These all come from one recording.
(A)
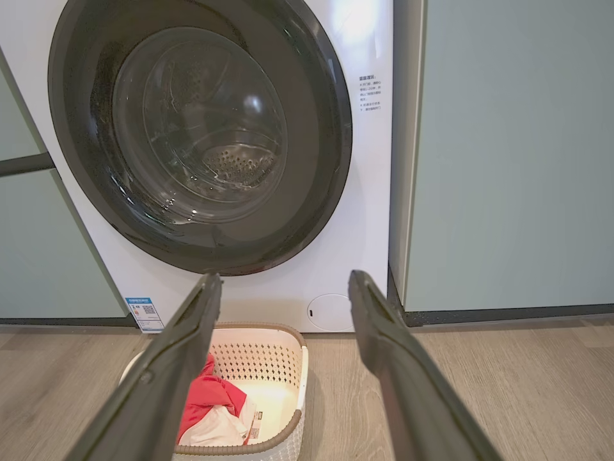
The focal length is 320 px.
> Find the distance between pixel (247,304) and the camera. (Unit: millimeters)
687
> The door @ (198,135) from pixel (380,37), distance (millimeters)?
314
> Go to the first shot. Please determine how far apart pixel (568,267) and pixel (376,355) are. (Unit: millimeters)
713
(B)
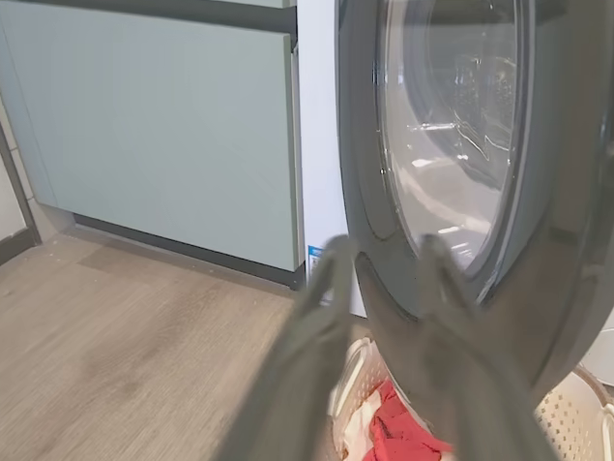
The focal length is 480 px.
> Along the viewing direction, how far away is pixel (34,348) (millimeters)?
860
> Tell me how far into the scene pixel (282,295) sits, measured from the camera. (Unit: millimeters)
922
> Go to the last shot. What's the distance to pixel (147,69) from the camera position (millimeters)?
737
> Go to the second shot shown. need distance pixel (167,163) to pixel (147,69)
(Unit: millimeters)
156
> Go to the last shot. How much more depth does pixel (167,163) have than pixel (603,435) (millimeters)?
358
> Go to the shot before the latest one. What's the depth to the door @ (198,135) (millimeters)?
519
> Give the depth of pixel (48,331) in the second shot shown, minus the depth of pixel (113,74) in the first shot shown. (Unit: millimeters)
437
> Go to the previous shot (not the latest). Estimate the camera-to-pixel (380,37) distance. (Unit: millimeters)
422
